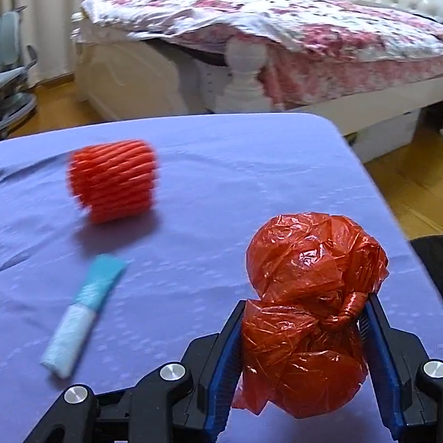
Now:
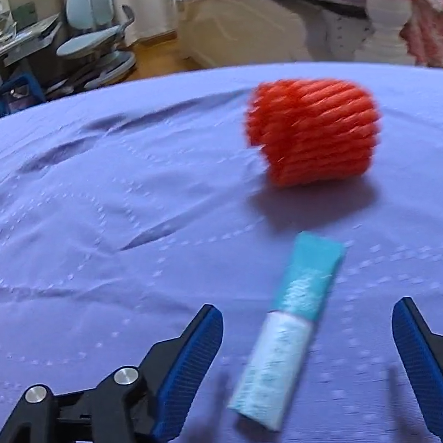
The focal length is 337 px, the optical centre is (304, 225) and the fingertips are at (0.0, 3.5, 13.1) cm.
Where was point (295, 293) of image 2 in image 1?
[85, 293]
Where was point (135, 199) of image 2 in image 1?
[6, 236]
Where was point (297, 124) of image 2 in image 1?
[92, 178]
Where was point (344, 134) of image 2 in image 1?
[125, 183]
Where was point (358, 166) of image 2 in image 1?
[141, 205]
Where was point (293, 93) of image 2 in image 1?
[91, 156]
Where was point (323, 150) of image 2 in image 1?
[111, 196]
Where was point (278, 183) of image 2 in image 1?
[94, 221]
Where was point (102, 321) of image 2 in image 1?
out of view
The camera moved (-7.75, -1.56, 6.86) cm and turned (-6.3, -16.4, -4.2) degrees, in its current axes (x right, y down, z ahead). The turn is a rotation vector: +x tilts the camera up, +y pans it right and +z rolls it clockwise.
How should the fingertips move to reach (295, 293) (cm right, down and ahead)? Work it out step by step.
In image 1: (85, 293)
Lens distortion: too large to triangulate
Depth: about 13.8 cm
Right of the camera = (x - centre x) * depth / focal length = (295 - 304) * 13.8 / 337 = -0.4 cm
Down from the camera = (y - centre y) * depth / focal length = (293 - 225) * 13.8 / 337 = 2.8 cm
Offset = (right, down, depth) - fingertips = (-0.4, 2.8, 13.8) - (0.0, 3.5, 13.1) = (-0.4, -0.7, 0.7) cm
Between the fingers? maybe
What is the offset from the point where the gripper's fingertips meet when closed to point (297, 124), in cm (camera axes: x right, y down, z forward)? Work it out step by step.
In image 1: (92, 178)
Lens distortion: too large to triangulate
Depth: about 15.7 cm
Right of the camera: about -0.3 cm
Down from the camera: about -4.9 cm
Offset = (right, down, depth) - fingertips = (-0.3, -4.9, 15.7) - (0.0, 3.5, 13.1) = (-0.3, -8.4, 2.6) cm
Between the fingers? no
